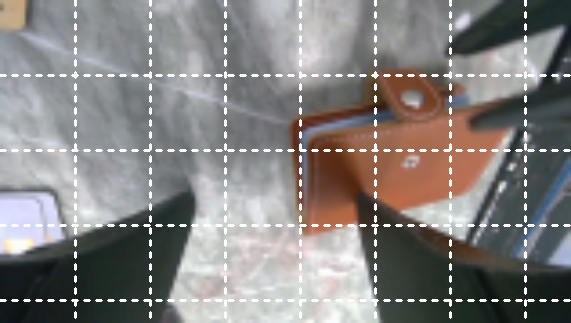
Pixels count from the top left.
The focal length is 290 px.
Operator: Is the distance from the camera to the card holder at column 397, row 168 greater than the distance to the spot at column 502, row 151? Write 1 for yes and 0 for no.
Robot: 0
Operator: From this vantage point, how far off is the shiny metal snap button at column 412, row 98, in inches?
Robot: 4.6 inches
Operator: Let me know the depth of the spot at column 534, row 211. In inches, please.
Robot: 9.9 inches
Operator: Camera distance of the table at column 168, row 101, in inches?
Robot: 4.9 inches
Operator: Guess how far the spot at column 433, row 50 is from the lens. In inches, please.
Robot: 5.9 inches
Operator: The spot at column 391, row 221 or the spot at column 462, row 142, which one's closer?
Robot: the spot at column 391, row 221
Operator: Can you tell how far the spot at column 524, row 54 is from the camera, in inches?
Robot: 6.5 inches
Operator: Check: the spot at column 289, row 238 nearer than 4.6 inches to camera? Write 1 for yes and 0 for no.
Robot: 0
